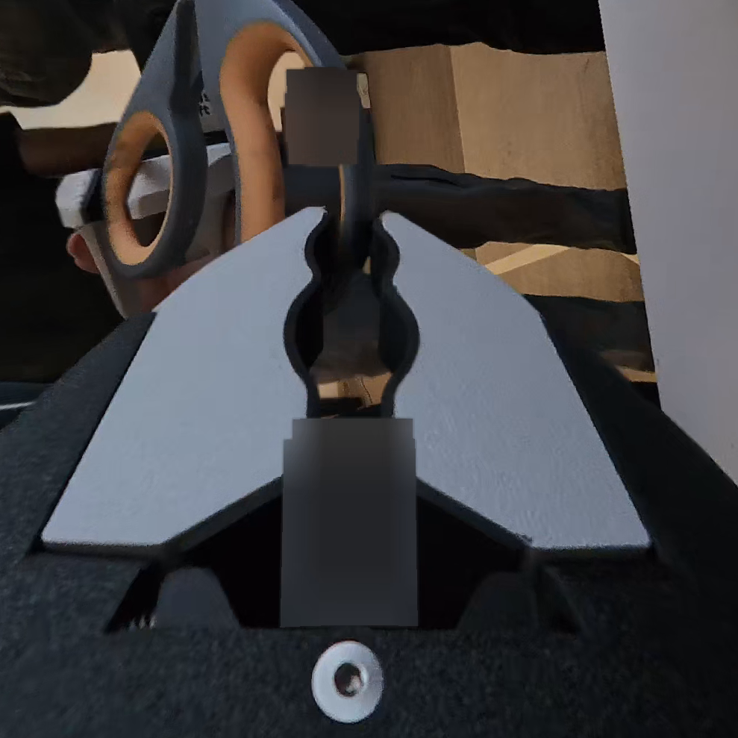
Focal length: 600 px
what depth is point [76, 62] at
64.9 centimetres
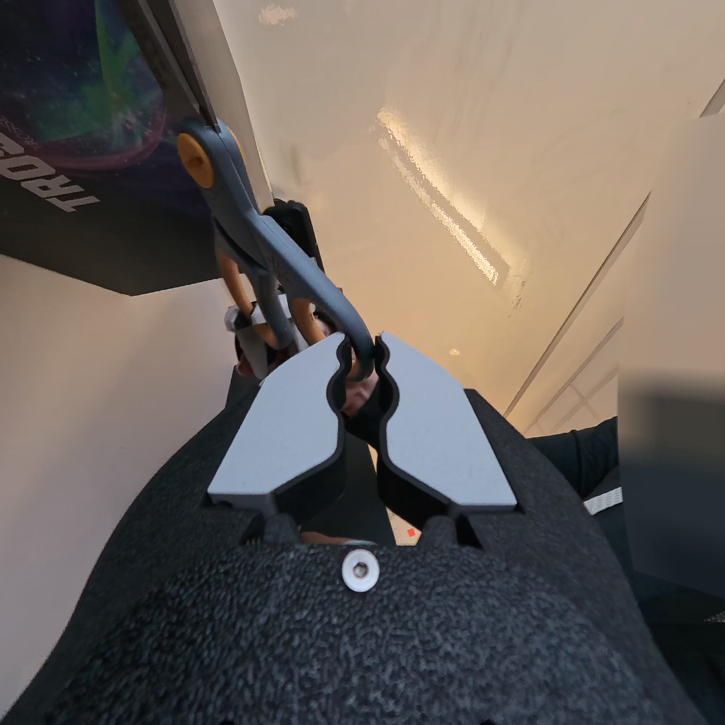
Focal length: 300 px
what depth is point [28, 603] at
21.1 centimetres
